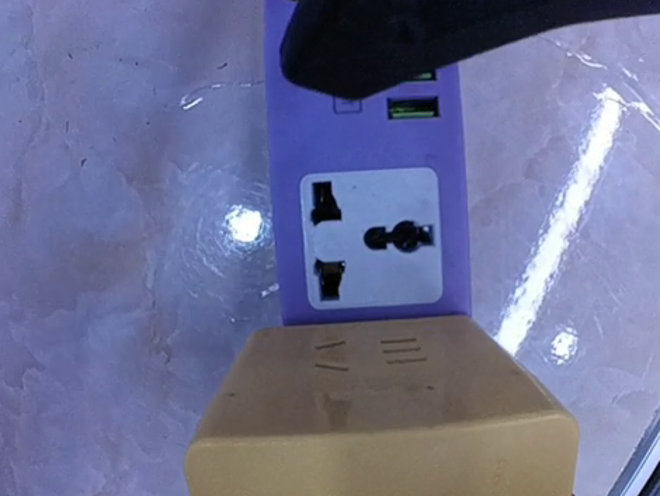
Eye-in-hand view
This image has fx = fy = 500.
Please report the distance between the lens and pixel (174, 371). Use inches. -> 6.4 inches.
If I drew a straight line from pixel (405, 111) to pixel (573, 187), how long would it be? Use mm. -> 68 millimeters.
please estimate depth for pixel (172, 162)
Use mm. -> 154 millimeters.
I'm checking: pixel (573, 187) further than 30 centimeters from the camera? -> No.
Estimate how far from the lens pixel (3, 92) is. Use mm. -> 156 millimeters.
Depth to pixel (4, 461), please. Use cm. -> 17.4 centimeters.
